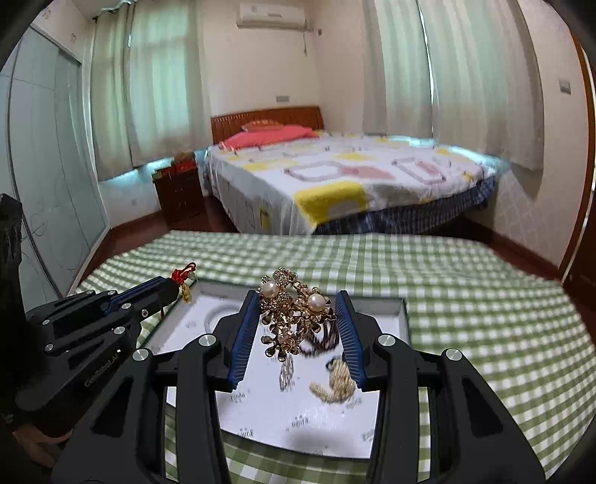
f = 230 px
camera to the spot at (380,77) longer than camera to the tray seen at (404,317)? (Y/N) Y
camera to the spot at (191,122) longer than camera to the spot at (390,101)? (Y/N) Y
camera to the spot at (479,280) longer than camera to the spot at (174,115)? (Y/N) N
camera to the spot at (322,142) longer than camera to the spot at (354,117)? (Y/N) N
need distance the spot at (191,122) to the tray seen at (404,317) 2.49 m
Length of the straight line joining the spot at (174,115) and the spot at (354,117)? 1.90 m
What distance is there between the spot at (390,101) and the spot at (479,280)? 1.80 m
